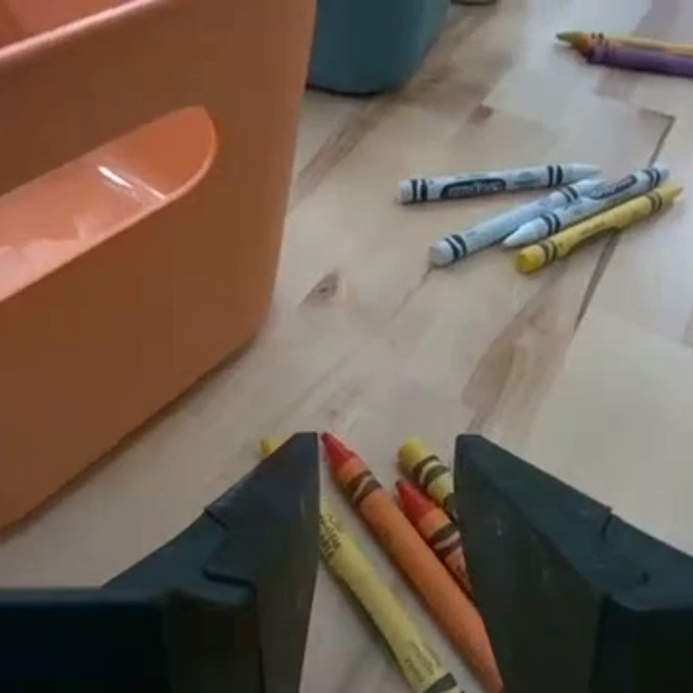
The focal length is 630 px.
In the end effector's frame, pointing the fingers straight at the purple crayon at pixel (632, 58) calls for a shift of 6.0 inches right and 3.6 inches up.
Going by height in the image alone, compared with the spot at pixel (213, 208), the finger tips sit lower.
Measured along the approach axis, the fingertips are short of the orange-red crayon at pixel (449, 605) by 0.9 inches.
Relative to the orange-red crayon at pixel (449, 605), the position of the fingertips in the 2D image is higher.
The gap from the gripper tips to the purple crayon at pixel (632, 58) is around 12.9 inches.
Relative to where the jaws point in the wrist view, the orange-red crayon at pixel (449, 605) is 2.1 inches down.
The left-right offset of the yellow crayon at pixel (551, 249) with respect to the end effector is 2.8 inches right.
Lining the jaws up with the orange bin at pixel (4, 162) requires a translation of 2.3 inches left and 2.0 inches up.
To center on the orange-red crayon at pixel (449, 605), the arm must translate right.
